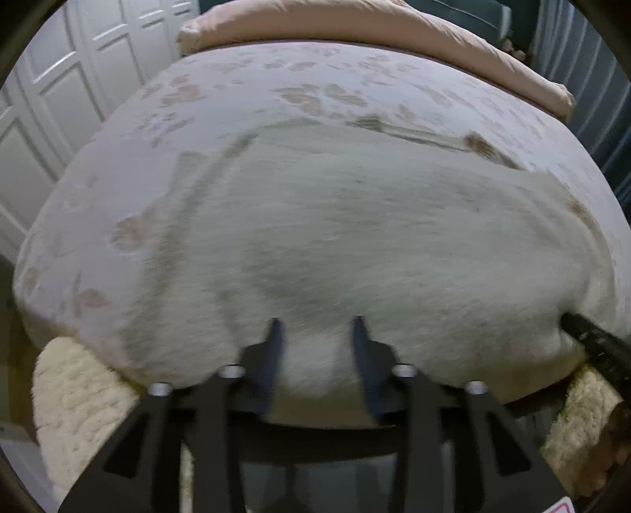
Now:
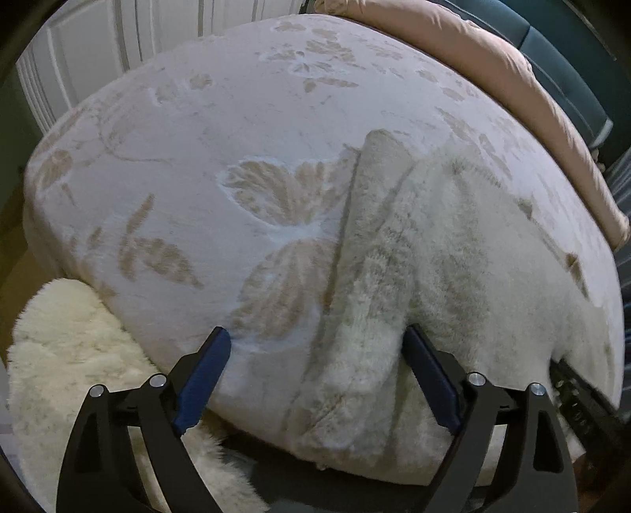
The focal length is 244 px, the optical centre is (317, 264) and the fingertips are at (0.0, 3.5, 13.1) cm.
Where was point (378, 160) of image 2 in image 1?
[178, 178]
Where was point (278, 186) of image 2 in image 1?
[134, 228]
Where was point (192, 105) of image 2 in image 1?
[88, 201]
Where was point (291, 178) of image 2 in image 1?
[140, 219]
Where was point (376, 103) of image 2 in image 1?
[210, 123]
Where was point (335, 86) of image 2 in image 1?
[177, 129]
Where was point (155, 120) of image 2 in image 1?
[72, 222]
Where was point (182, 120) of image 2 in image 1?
[85, 215]
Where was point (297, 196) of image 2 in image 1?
[144, 228]
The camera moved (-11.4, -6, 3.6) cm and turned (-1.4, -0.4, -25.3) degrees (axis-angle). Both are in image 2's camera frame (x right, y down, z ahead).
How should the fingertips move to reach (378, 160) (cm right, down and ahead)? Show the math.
Match in image 1: (178, 178)
Lens distortion: too large to triangulate
Estimated depth ≈ 13.9 cm
Right of the camera ≈ 3.8 cm
Down from the camera ≈ -6.5 cm
From the fingertips = (right, down, depth) - fingertips = (3.8, -6.5, 13.9) - (0.0, 3.5, 13.1) = (3.8, -10.0, 0.8) cm
Is that point where the fingertips would close? no
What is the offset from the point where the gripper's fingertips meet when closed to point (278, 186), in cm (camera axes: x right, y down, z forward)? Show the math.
Match in image 1: (134, 228)
Lens distortion: too large to triangulate
Estimated depth ≈ 14.3 cm
Right of the camera ≈ -2.4 cm
Down from the camera ≈ -4.8 cm
From the fingertips = (right, down, depth) - fingertips = (-2.4, -4.8, 14.3) - (0.0, 3.5, 13.1) = (-2.4, -8.3, 1.2) cm
Is that point where the fingertips would close? no
